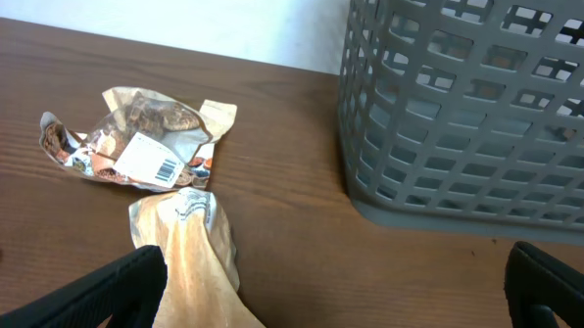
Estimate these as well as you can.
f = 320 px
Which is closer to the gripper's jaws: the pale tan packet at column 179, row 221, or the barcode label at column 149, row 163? the pale tan packet
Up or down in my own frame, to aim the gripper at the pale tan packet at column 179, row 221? down
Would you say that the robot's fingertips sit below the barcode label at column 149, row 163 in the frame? yes
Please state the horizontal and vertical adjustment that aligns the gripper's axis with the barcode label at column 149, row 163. left: 14.4 cm, down: 5.6 cm
